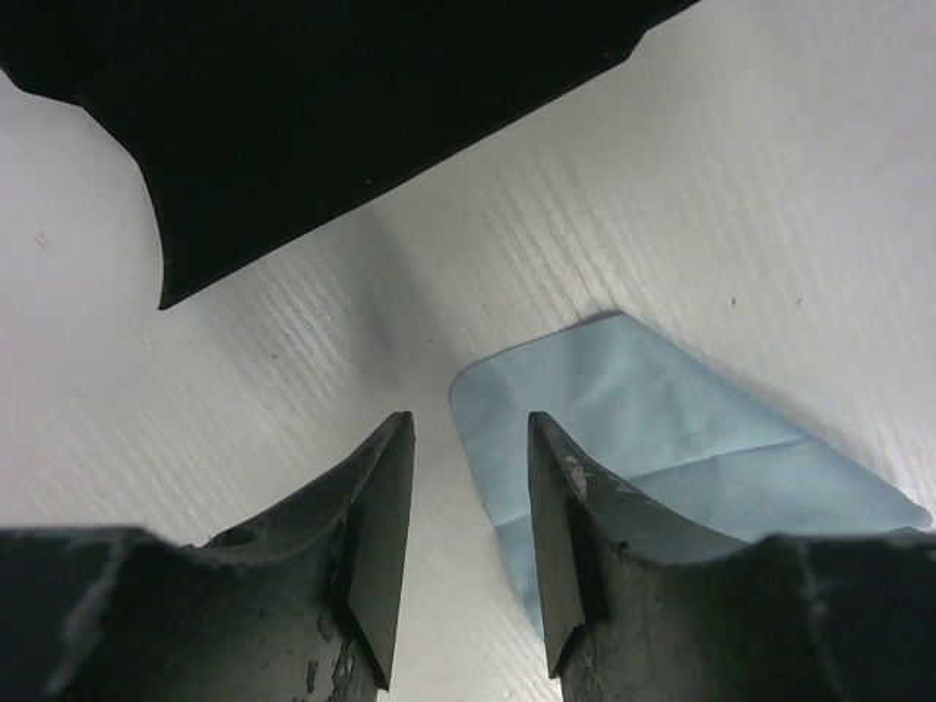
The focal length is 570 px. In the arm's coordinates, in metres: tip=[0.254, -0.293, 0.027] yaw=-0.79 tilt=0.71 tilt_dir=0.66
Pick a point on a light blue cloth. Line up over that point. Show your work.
Light blue cloth: at (664, 423)
Going straight down, the gripper lands at: (463, 409)
Error right in the image ≈ 0.061 m
Error up in the image ≈ -0.007 m
Image right, in the arm's axes = (cos(yaw), sin(yaw)) = (cos(-0.79), sin(-0.79)) = (0.704, -0.710)
Image up, in the arm's axes = (-sin(yaw), cos(yaw)) = (0.710, 0.704)
Move = error right * image right + error up * image up = 0.061 * (0.704, -0.710) + (-0.007) * (0.710, 0.704) = (0.038, -0.048) m
New position = tip + move = (0.254, -0.293) + (0.038, -0.048) = (0.292, -0.341) m
Distance to move = sqrt(0.038^2 + (-0.048)^2) = 0.061 m
Lined up to begin with (within 0.02 m)? 0.061 >= 0.02, so no
